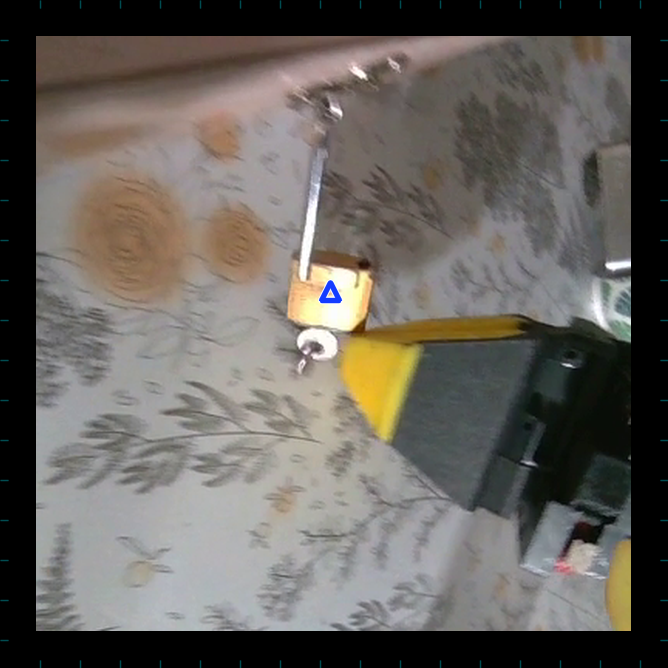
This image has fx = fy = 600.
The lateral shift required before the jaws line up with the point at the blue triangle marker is 0.010 m to the right.
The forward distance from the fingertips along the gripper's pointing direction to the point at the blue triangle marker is 0.127 m.
